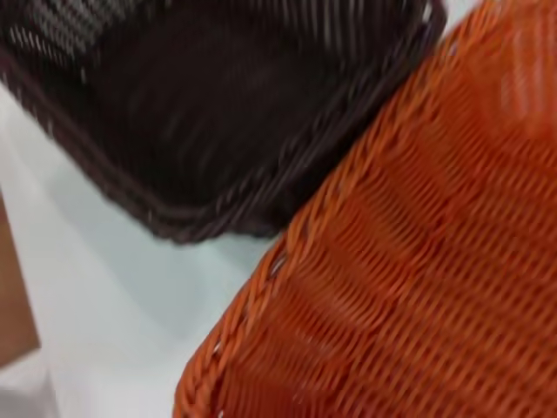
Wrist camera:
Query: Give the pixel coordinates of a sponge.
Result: sponge not visible
Query: distance camera the point at (416, 264)
No need to be exact.
Result: ~30 centimeters
